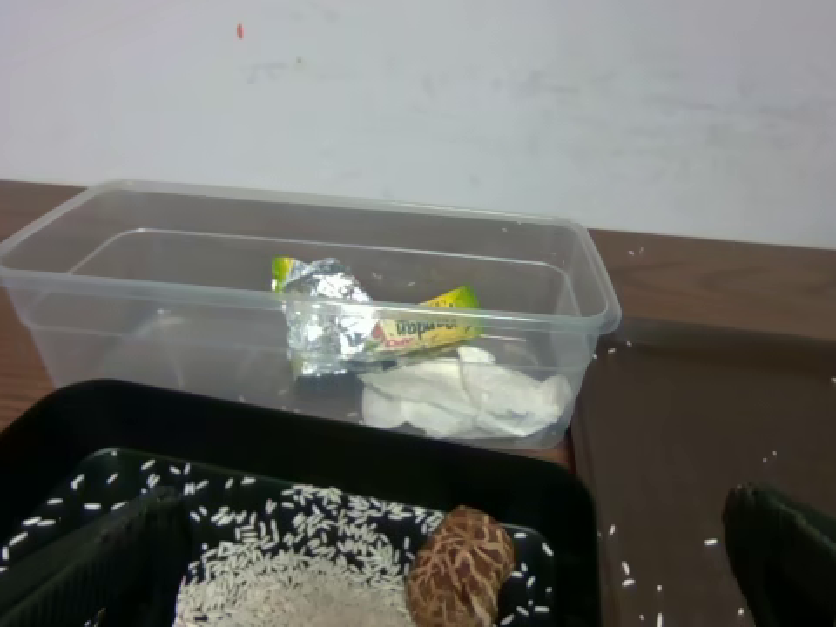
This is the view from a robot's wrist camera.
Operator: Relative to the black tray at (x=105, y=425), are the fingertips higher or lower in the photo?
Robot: In the photo, the fingertips appear lower than the black tray at (x=105, y=425).
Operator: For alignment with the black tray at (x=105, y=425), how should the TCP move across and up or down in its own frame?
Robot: You'd move 18.8 cm left and 11.2 cm down.
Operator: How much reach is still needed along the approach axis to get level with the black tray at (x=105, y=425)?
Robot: I'd say 17.0 cm.
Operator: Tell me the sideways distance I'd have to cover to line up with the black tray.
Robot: My estimate is 18.8 cm left.
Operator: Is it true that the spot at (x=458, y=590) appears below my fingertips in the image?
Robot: Yes.
